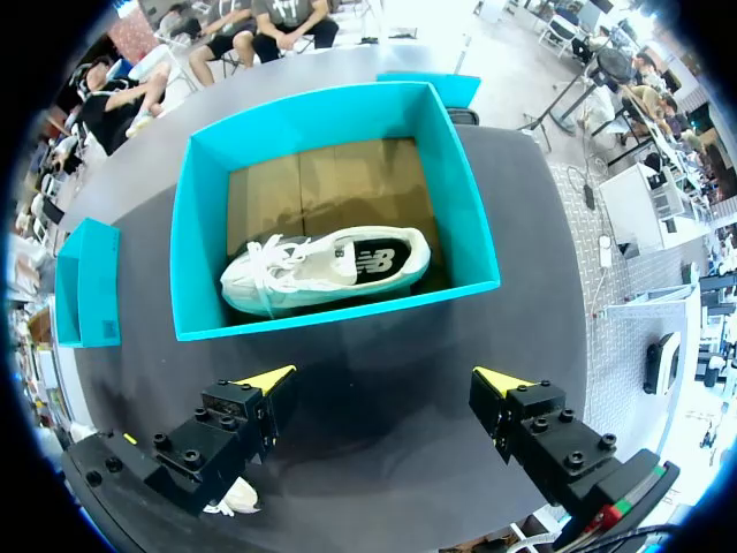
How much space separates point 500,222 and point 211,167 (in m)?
0.51

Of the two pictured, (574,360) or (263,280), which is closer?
(263,280)

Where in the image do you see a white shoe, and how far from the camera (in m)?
(327, 265), 0.262 m

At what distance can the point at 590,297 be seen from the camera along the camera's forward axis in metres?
1.21

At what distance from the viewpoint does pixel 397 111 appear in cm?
31.3

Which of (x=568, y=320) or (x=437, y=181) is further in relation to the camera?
(x=568, y=320)

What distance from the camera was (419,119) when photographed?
33.3 cm

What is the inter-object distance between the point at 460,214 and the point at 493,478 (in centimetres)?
50.5

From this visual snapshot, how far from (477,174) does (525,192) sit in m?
0.11

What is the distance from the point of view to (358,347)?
351 mm

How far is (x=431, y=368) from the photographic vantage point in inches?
13.97

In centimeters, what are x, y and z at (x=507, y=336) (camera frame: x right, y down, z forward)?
(20.7, 9.1, 36.7)

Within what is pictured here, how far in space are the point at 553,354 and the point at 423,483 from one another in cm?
34.6

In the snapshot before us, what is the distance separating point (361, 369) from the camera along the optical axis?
0.35 metres

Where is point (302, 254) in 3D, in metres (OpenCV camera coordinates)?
(-0.095, -0.034, 0.266)

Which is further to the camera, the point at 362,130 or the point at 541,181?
the point at 541,181

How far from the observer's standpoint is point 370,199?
372 mm

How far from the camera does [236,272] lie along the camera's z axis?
0.28 metres
